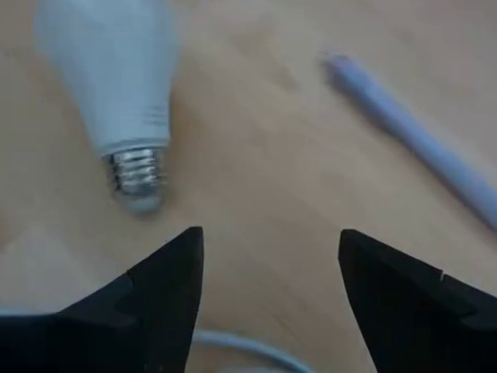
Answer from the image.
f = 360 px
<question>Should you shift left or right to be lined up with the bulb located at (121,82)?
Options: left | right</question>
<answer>left</answer>
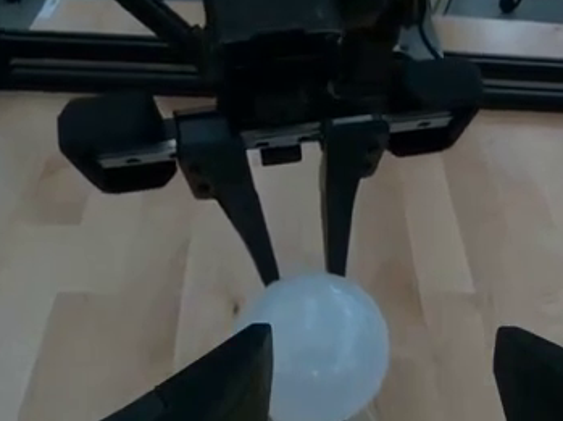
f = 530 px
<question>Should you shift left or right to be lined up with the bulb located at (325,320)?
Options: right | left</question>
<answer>left</answer>
